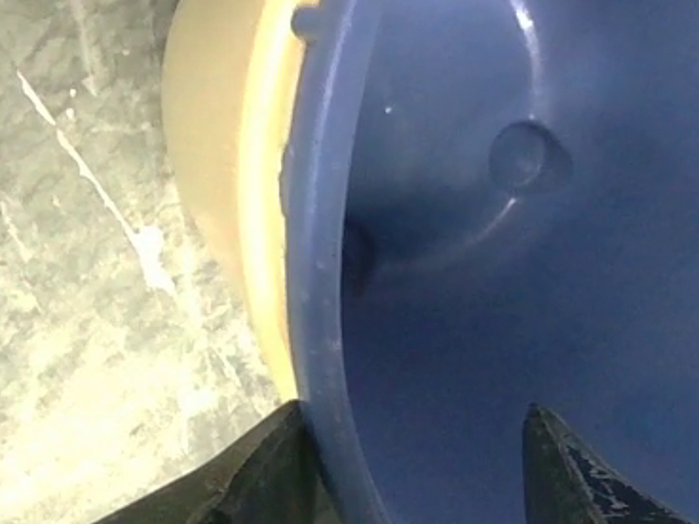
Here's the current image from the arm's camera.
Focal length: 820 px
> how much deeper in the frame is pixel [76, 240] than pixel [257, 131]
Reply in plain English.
The extra depth of pixel [76, 240] over pixel [257, 131] is 26.0 centimeters.
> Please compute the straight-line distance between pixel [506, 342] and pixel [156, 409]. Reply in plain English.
The 3D distance between pixel [506, 342] and pixel [156, 409] comes to 20.3 centimeters.
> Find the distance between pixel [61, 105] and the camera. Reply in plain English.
Pixel [61, 105] lies at roughly 37.9 centimeters from the camera.
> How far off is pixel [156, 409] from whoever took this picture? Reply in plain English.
Pixel [156, 409] lies at roughly 41.3 centimeters from the camera.
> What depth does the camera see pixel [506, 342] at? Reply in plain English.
The image puts pixel [506, 342] at a depth of 28.3 centimeters.
